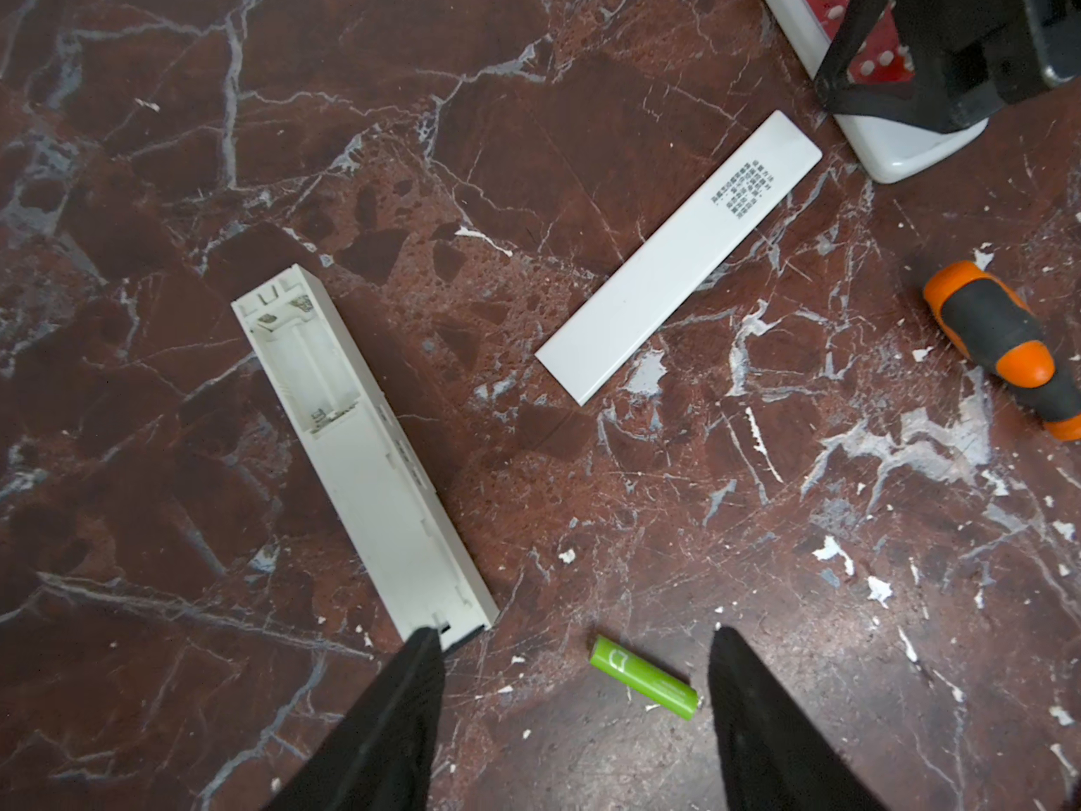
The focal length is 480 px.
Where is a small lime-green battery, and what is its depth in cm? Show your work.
Position in the image: (633, 671)
Edge pixels: (593, 648), (697, 708)
Size in pixels = √((697 - 593)² + (708 - 648)²) = 120 px
True size ≈ 4.4 cm
Distance from the camera = focal length · true size / size in pixels = 480 · 4.4 / 120 = 17.6 cm
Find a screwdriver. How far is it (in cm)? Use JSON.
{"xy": [985, 319], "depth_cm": 18.6}
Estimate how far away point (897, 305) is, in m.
0.21
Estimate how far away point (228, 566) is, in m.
0.19
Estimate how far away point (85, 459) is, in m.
0.20
